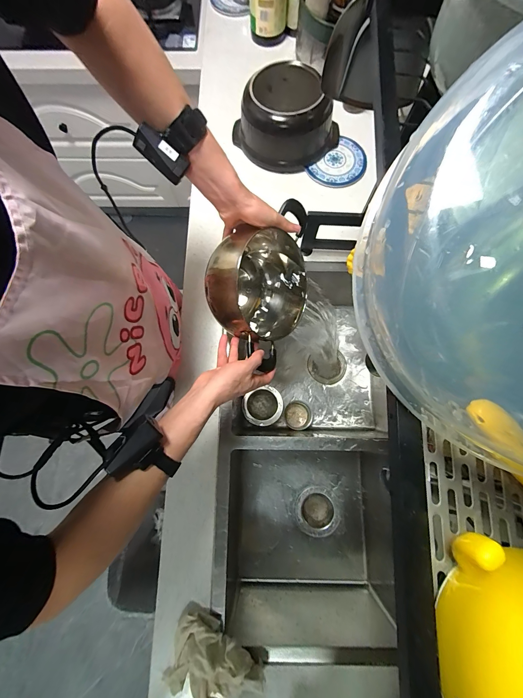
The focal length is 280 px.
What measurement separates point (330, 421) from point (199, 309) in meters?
0.450

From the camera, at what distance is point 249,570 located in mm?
651

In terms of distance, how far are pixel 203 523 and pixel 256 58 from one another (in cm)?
127.8

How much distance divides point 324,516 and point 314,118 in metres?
0.958

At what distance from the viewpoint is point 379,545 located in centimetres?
68.8

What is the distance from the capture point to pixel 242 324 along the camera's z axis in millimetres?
480

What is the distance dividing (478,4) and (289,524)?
2.738 ft

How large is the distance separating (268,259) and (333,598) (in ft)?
2.393

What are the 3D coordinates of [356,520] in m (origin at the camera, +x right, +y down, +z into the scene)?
(0.232, 0.419, 0.679)

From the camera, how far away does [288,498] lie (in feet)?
2.281

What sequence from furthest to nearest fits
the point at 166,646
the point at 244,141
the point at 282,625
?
the point at 244,141
the point at 282,625
the point at 166,646

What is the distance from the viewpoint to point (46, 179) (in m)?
0.244

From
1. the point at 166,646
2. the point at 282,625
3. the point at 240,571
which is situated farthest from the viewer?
the point at 240,571

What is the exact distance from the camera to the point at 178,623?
0.477m

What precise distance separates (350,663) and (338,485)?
0.984 ft

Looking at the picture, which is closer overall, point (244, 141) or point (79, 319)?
point (79, 319)

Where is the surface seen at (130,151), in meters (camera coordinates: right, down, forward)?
(-0.599, -0.903, 1.273)

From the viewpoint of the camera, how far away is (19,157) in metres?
0.217

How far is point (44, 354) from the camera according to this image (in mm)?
244

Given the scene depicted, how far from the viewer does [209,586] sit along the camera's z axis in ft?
1.624

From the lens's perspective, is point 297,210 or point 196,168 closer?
point 196,168

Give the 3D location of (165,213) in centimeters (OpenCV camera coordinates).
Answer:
(-55.3, -78.3, 161.1)

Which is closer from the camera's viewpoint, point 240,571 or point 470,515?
point 470,515
